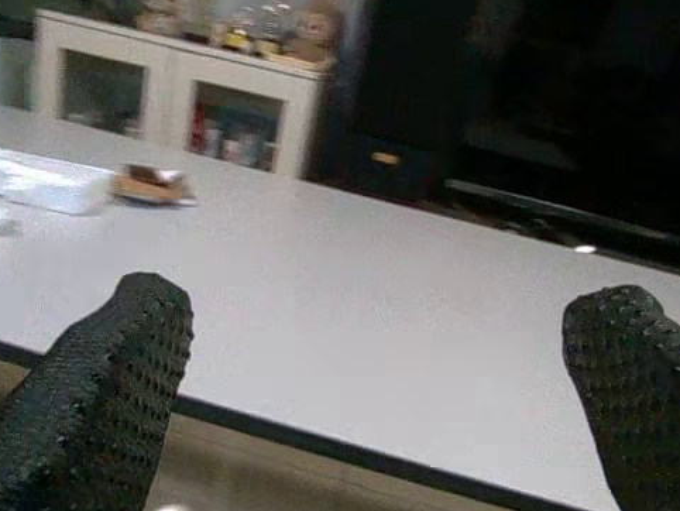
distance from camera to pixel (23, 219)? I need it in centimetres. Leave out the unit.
56.6
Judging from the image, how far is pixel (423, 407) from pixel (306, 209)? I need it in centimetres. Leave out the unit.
46.9
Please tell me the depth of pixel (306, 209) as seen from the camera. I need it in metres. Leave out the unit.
0.826
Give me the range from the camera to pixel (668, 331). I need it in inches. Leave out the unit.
3.1
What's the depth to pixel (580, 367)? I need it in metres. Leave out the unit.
0.097
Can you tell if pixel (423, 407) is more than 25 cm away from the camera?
yes
